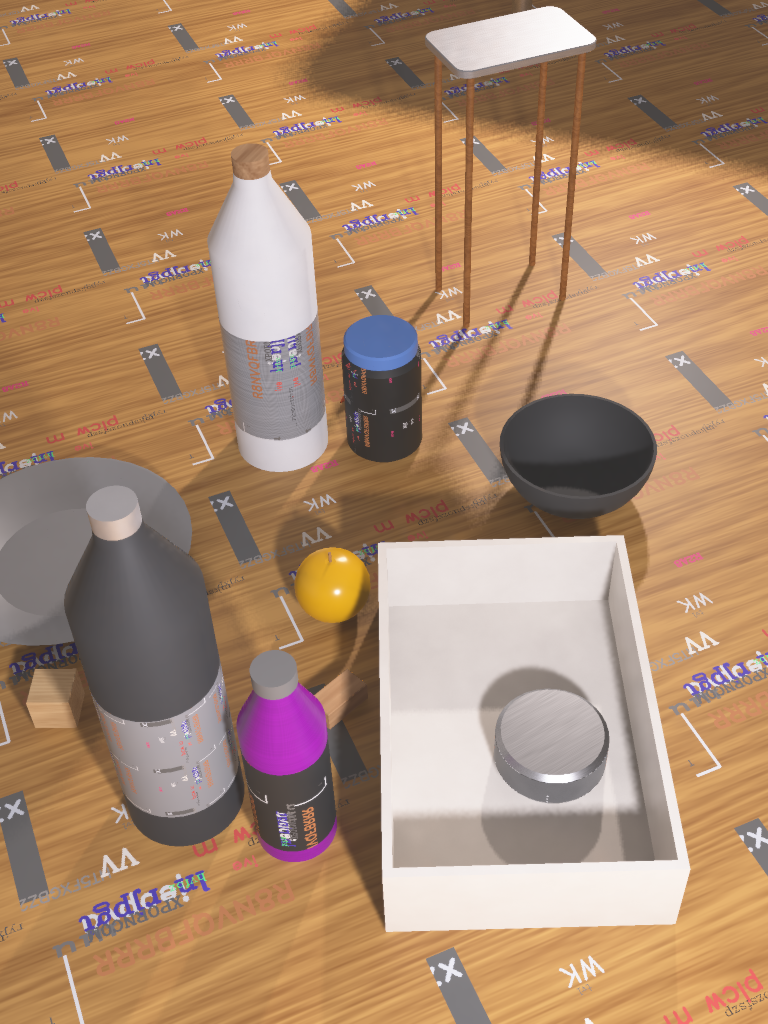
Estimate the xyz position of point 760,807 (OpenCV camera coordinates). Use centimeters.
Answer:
(27.8, 21.8, 94.7)

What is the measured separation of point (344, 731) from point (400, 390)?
32.3 cm

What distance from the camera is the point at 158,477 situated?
1183 millimetres

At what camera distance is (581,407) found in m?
1.201

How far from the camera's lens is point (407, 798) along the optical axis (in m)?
0.959

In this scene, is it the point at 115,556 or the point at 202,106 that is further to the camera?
the point at 202,106

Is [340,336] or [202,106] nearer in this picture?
[340,336]

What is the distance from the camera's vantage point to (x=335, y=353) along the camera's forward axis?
134.4cm

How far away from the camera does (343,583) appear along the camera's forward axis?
1047 mm

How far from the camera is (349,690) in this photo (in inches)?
39.79

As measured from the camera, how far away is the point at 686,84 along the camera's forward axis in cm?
173.1

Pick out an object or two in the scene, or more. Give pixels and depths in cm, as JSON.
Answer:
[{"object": "cube", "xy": [55, 698], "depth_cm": 99.6}, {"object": "bottle", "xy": [286, 761], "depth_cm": 83.7}]

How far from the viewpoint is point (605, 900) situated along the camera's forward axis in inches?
33.86

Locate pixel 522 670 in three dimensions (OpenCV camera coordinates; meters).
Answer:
(0.112, 0.129, 1.040)

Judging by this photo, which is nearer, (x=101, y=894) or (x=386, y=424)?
(x=101, y=894)

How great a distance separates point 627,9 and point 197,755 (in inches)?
57.35

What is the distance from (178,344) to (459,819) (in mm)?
643

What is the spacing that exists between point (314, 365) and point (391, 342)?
0.073m
